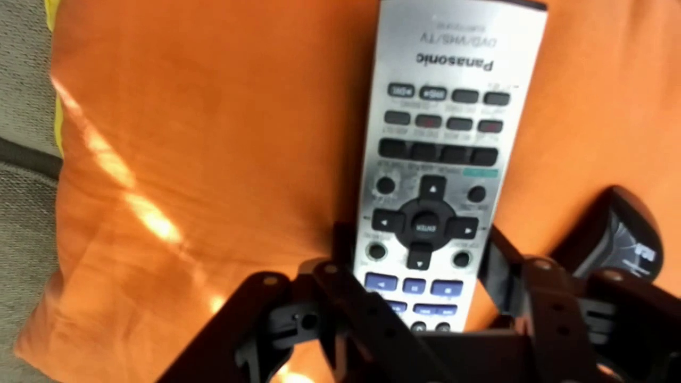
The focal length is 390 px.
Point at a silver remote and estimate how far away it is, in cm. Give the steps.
Position in the image: (439, 165)
Opposite edges: (364, 152), (506, 170)
Size in pixels = sqrt((506 - 364)^2 + (170 - 152)^2) = 143 px
Physical size: about 4.8 cm
Depth = focal length * physical size / size in pixels = 390 * 4.8 / 143 = 13.1 cm
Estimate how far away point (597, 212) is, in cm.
17.5
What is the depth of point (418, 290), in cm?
14.9
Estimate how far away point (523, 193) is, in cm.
16.9
